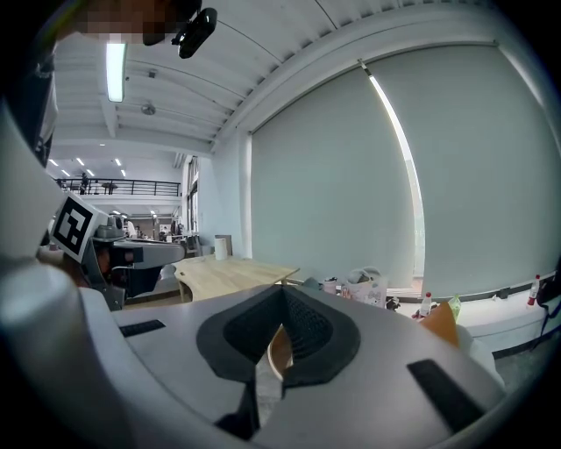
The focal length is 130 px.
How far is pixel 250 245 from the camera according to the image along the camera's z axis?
5.908 feet

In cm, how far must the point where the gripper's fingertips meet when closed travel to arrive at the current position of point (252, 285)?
75.6

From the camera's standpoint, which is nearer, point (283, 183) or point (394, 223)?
point (394, 223)

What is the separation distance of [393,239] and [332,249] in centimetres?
49.2

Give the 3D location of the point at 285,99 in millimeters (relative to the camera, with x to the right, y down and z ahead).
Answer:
(45, -1475, 1294)

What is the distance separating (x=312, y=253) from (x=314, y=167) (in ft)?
2.697

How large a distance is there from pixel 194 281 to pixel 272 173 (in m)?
1.375

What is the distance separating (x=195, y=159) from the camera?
222.52 inches

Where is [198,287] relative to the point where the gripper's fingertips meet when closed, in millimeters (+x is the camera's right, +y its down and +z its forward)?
(-517, 369, 602)

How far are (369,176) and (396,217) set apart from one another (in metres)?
0.360

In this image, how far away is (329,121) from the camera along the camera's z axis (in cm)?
105.1

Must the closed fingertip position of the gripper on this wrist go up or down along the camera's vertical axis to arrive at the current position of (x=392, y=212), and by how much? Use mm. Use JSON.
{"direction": "up", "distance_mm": 108}

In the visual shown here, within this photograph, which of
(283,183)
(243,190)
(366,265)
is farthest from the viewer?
(243,190)

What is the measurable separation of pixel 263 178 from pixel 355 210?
1.188 m

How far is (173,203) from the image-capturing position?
587.1cm

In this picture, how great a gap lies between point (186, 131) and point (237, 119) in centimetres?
118.8

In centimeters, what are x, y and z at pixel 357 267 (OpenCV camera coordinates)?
(61.9, 39.1, 97.4)

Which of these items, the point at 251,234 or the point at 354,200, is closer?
the point at 354,200

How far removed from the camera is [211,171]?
8.411 feet

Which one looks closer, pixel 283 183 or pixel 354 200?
pixel 354 200

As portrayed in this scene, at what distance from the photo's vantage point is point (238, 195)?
1.753 m

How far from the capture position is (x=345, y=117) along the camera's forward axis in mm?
943

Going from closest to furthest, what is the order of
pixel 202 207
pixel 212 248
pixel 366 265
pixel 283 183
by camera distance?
pixel 366 265, pixel 283 183, pixel 212 248, pixel 202 207

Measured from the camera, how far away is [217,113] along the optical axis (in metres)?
1.714

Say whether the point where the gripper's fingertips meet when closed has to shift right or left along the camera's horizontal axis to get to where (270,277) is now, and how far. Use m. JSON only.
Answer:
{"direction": "left", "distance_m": 0.070}

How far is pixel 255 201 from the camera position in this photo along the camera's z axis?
1.802 meters

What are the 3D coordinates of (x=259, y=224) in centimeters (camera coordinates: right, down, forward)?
(-29.0, 6.1, 175.5)
